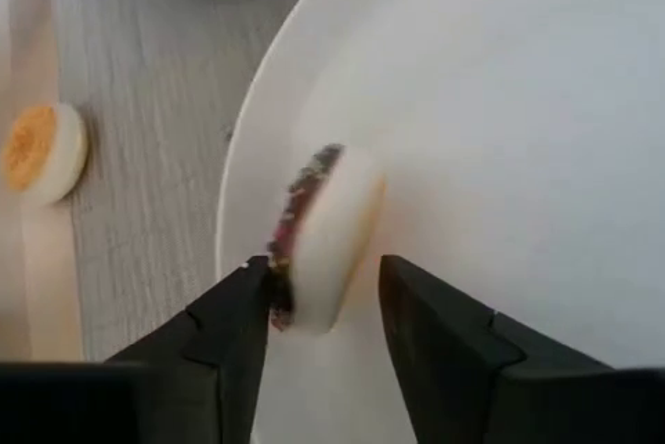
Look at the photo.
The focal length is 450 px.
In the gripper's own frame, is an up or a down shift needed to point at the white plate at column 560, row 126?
up
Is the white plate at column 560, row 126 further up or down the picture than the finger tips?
up
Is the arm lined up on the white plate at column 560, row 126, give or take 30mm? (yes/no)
no
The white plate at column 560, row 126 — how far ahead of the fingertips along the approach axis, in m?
0.019m
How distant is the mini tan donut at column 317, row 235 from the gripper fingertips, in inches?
0.6in
